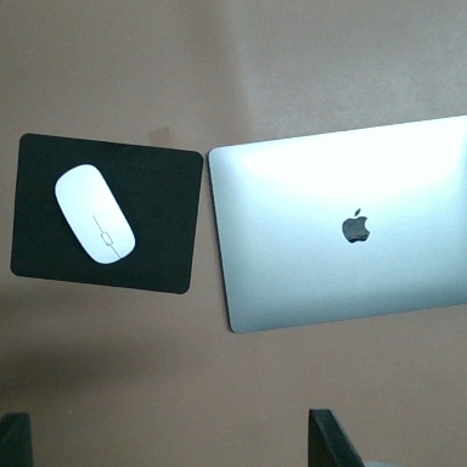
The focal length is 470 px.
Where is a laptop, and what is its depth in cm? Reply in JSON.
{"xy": [348, 225], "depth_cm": 52.5}
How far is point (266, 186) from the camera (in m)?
0.522
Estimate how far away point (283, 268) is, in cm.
53.0
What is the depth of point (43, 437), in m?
0.557
